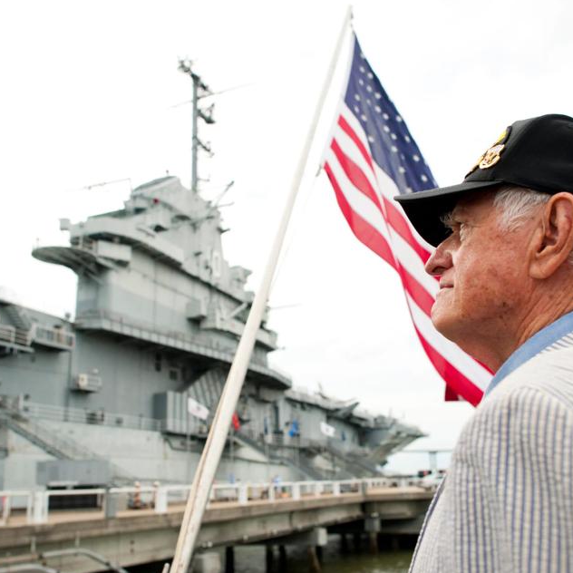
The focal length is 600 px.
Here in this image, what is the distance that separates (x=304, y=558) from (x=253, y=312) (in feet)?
79.5

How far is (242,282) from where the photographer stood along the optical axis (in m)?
36.1

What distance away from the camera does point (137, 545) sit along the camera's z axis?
12632 millimetres

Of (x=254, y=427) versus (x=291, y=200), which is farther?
(x=254, y=427)

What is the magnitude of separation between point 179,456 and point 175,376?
4.63 m

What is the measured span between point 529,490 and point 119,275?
25899 mm

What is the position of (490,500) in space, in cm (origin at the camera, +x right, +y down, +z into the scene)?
(25, 26, 74)

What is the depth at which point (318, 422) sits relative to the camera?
45.2 metres

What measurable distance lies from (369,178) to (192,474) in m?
22.3

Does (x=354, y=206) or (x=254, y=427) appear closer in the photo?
(x=354, y=206)

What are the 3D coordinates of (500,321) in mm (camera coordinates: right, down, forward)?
(446, 73, 1262)

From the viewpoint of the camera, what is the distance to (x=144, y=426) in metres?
24.8

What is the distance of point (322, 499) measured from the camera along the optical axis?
21.2 m

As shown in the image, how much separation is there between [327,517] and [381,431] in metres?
34.4

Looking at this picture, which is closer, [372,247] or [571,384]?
[571,384]

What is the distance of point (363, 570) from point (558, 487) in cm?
2408

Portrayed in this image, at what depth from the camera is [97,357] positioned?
24270 millimetres

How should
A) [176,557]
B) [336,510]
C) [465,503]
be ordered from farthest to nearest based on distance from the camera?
1. [336,510]
2. [176,557]
3. [465,503]

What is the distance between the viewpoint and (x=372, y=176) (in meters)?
5.98

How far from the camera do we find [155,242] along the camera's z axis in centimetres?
2686

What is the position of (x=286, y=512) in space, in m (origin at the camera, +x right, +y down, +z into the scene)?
(-0.02, 7.16, 18.96)

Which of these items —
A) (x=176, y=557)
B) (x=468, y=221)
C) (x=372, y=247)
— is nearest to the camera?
(x=468, y=221)

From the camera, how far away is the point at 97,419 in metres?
22.8
